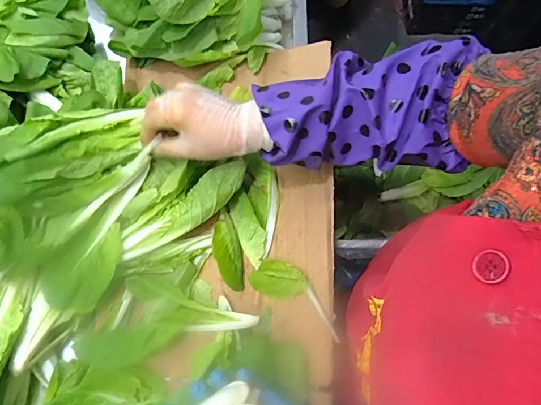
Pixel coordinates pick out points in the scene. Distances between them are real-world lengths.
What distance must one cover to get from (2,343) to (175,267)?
0.190 metres

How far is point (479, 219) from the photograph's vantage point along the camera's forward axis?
243mm

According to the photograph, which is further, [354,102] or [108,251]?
[108,251]

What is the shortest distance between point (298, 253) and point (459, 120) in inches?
8.58

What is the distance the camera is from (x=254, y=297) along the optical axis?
18.35 inches

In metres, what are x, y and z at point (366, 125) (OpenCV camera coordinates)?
(0.089, -0.071, 0.375)

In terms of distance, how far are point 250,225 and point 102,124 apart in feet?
0.680

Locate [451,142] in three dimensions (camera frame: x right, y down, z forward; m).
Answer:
(0.164, -0.054, 0.372)

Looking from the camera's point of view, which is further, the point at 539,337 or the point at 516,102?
the point at 516,102

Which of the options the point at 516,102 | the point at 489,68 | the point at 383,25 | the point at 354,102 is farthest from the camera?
the point at 383,25

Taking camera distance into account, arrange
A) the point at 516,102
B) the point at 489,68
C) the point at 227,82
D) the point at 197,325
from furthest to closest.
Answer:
1. the point at 227,82
2. the point at 197,325
3. the point at 489,68
4. the point at 516,102

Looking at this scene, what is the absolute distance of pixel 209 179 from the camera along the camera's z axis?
0.454m

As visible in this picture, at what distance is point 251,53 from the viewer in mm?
528

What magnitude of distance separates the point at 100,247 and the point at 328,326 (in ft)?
0.863

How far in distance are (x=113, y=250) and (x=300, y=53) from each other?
0.346 m

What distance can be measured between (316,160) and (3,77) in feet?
1.225

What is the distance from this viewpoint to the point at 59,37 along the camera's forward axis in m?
0.485

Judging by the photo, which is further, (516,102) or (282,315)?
(282,315)

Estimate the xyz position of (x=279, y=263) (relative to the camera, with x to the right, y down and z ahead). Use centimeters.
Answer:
(1.0, 7.2, 46.7)

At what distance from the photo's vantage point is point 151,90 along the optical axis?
50.4cm

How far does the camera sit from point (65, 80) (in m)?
0.493

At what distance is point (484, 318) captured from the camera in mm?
229

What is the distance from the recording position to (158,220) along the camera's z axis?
1.465ft
